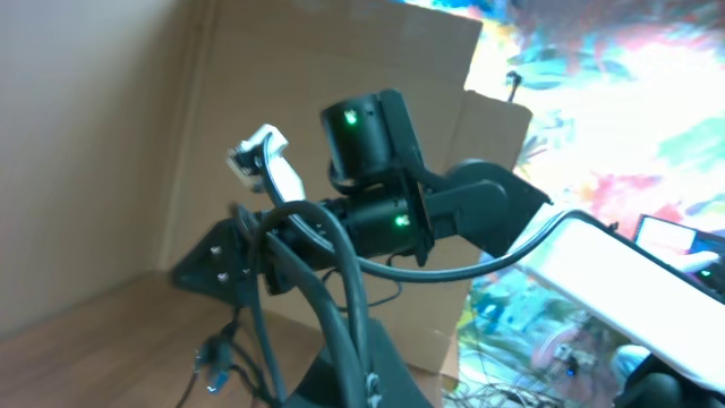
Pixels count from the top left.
Operator: Farther one, the spot at pixel [218, 135] or the spot at pixel [646, 126]?
Robot: The spot at pixel [646, 126] sits farther back.
Operator: Depth estimate for the spot at pixel [561, 265], please. A rough figure will do.
Robot: Estimated at 27 cm.
Operator: Looking at this photo, is the spot at pixel [218, 136] farther from the camera than the spot at pixel [645, 184]? Return a boolean.
Robot: false
Operator: In the actual world, the spot at pixel [561, 265] is how far from the spot at pixel [318, 249]? A rough figure will do.
Robot: About 18 cm apart.
Operator: Estimate how far from the lens the spot at pixel [318, 249] is. A rough figure will do.
Robot: About 28 cm.
Operator: Find the distance between the spot at pixel [633, 121] and the camera. A rough figure will do.
Robot: It's 206 cm away.
